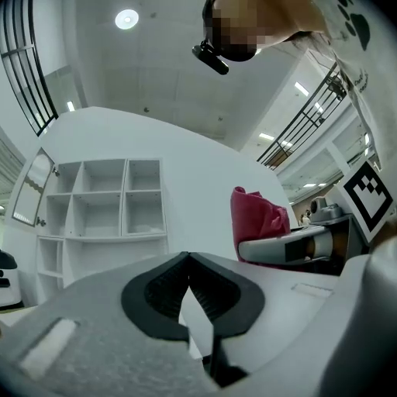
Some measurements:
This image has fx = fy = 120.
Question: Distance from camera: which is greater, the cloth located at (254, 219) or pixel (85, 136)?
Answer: Pixel (85, 136) sits farther back.

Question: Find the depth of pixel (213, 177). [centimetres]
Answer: That's 134.0 cm.

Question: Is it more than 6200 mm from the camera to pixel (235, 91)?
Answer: No

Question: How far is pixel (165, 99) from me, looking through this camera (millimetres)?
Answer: Around 3339 mm.

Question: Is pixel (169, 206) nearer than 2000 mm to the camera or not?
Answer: Yes

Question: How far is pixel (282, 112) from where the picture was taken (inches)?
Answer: The camera is 150.3 in from pixel (282, 112).

